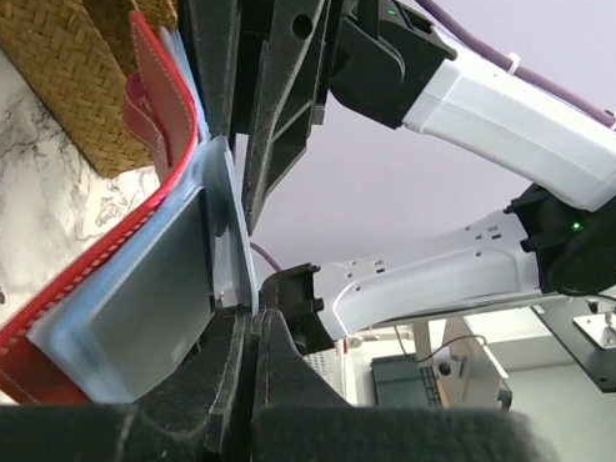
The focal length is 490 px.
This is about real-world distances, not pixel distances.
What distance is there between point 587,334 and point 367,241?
42.3cm

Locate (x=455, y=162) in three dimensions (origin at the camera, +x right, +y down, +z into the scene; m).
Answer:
(0.217, -0.100, 0.745)

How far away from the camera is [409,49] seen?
0.294 meters

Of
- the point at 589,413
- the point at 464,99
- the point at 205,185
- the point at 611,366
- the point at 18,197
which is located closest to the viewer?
the point at 205,185

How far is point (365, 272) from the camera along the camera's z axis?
1.530ft

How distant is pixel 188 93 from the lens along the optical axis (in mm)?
156

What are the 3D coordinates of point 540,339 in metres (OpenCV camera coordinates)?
(1.457, 0.682, 3.117)

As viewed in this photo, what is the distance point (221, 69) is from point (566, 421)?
3.313 m

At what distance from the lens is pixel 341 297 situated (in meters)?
0.459

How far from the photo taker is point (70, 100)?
0.318 metres

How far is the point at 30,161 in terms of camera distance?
0.300 meters

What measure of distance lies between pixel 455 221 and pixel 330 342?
411 mm

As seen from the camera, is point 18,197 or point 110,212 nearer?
point 18,197

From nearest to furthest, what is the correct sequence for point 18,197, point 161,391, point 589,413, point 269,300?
point 161,391 < point 18,197 < point 269,300 < point 589,413

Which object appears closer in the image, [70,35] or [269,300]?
[70,35]

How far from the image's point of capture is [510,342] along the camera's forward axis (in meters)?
3.140

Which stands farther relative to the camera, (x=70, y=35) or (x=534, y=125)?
(x=534, y=125)

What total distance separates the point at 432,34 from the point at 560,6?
1.376 feet

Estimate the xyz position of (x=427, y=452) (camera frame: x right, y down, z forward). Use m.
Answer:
(0.008, 0.015, 0.032)

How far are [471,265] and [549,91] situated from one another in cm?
14.8

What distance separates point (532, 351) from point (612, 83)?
286.3cm

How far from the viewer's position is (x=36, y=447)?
3.0 cm

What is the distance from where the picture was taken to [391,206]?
2.577ft
